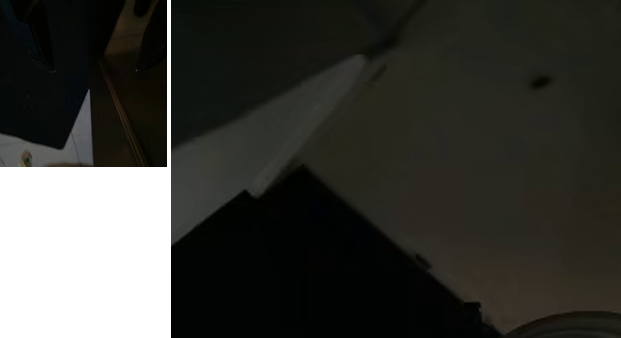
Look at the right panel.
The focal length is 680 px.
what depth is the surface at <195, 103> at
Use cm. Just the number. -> 30.4
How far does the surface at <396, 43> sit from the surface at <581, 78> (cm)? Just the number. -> 16.1
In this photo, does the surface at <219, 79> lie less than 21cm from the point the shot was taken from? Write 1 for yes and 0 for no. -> 0
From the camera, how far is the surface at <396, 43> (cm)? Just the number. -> 61.2
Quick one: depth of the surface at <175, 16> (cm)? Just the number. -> 35.2
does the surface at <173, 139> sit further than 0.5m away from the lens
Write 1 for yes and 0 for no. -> 0
